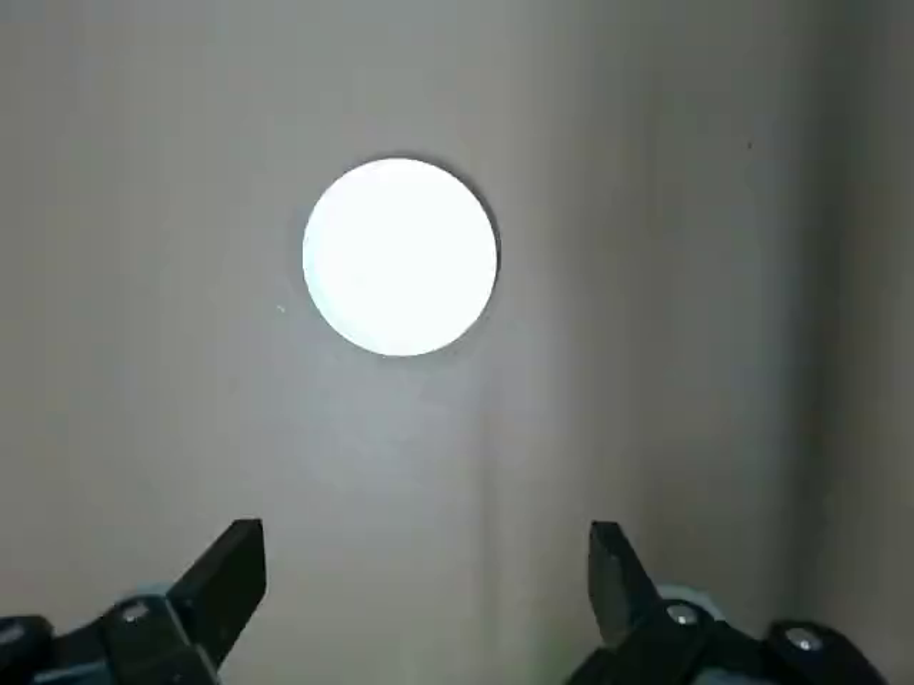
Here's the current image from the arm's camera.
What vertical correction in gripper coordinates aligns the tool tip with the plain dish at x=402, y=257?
Up: 9.1 centimeters
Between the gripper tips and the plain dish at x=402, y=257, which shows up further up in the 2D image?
The plain dish at x=402, y=257
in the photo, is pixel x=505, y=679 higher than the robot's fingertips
No
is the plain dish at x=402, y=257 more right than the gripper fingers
No
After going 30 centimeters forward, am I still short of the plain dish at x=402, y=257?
Yes
